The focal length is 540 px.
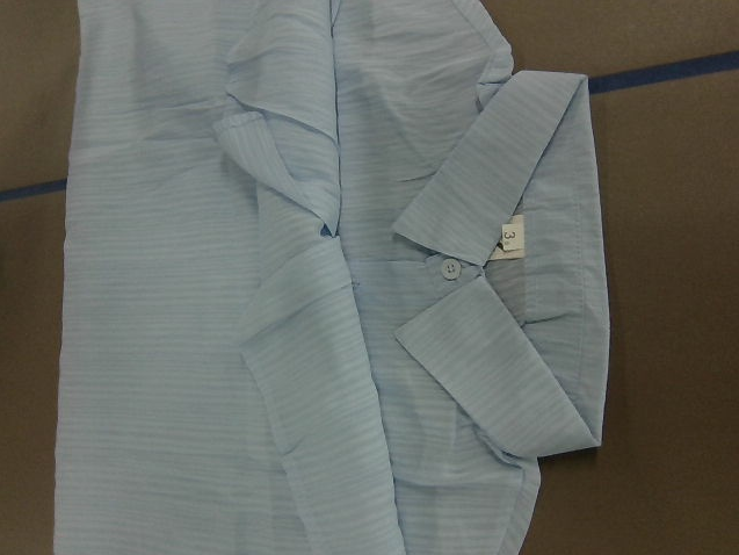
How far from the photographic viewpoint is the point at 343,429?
322 mm

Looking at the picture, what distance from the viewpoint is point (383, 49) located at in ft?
1.147

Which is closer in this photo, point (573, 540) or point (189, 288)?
point (573, 540)

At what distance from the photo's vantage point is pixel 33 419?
1.373 ft

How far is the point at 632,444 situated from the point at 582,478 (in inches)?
1.20

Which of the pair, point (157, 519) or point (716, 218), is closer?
point (716, 218)

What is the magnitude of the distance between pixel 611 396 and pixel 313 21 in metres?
0.303

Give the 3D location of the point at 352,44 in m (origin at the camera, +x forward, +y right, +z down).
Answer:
(0.359, -0.012, -0.156)

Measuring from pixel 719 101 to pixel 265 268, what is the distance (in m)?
0.277

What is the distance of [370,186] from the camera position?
337 mm

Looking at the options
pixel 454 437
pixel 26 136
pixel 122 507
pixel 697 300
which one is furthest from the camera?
pixel 26 136

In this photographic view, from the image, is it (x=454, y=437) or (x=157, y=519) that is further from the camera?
(x=157, y=519)

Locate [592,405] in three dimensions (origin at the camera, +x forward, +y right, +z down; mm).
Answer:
(276, 115, 66)

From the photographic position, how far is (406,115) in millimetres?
336

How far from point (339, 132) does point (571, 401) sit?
0.214 m

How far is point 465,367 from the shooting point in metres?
0.303

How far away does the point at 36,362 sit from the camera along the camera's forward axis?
1.396 feet

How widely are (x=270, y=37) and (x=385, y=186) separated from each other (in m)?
0.146

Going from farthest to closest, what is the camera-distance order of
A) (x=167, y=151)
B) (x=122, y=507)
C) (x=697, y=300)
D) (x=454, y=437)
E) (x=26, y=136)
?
(x=26, y=136) → (x=167, y=151) → (x=122, y=507) → (x=454, y=437) → (x=697, y=300)

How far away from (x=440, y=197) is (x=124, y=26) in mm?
314

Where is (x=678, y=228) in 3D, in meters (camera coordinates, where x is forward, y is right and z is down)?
(0.274, 0.158, -0.025)

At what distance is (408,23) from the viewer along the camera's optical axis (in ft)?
1.137

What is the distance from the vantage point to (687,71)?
28.4 cm
